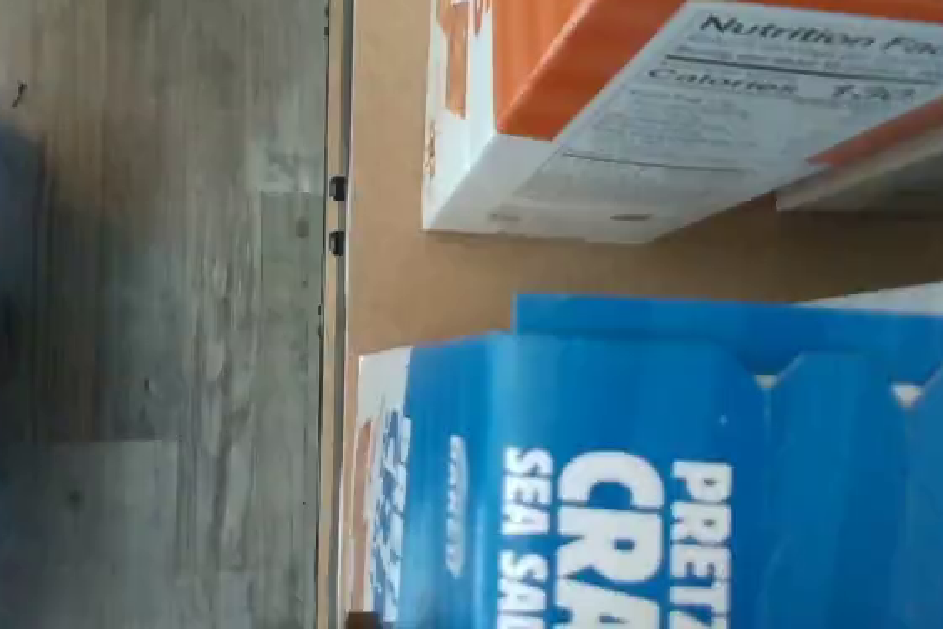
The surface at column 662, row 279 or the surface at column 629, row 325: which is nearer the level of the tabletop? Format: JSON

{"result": "surface at column 662, row 279"}

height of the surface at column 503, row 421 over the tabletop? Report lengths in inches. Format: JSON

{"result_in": 8.3}

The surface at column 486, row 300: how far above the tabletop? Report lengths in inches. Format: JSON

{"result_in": 0.0}

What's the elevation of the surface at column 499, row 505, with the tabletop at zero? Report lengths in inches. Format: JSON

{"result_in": 8.3}

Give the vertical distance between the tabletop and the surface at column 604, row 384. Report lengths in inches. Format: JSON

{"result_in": 8.4}

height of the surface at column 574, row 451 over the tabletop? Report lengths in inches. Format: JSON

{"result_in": 8.4}

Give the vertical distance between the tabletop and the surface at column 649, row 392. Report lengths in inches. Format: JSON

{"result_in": 8.4}

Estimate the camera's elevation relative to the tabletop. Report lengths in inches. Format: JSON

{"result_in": 12.4}

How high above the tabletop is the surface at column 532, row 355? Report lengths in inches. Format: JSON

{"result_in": 8.4}

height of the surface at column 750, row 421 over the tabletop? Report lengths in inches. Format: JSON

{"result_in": 8.4}

